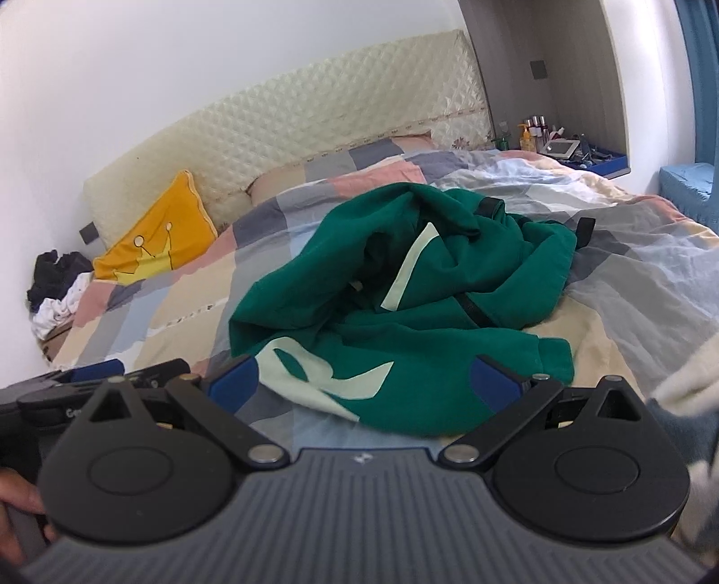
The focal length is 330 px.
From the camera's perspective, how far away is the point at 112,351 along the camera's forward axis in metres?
0.660

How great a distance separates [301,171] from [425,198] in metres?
0.739

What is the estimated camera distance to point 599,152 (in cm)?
102.9

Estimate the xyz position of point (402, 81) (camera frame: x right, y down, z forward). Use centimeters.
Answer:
(13.6, -73.8, 109.6)

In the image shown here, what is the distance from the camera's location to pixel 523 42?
3.537 ft

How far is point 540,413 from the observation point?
69 mm

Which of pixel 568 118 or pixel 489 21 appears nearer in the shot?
pixel 489 21

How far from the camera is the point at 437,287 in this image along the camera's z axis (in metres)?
0.411

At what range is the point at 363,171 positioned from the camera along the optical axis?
950 millimetres

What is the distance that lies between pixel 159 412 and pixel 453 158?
102.1cm

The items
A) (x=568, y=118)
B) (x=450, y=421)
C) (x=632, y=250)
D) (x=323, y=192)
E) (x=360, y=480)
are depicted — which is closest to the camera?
(x=360, y=480)

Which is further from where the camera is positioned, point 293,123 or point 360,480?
point 293,123

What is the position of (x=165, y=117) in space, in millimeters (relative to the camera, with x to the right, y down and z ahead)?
(-820, -661, 1070)

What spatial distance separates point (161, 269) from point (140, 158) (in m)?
0.505

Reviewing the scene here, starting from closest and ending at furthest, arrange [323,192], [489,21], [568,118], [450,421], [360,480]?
[360,480]
[450,421]
[323,192]
[489,21]
[568,118]

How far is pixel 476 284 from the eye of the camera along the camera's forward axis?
15.63 inches

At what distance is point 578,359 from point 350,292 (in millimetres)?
325

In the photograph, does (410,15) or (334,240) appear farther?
(410,15)

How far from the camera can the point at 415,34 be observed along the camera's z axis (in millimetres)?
1075

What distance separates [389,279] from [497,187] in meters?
0.452

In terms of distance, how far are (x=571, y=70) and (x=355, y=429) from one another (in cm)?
152.6

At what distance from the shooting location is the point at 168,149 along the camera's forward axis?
3.513ft

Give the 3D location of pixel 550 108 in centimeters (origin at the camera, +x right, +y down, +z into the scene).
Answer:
(85.8, -79.2, 123.3)
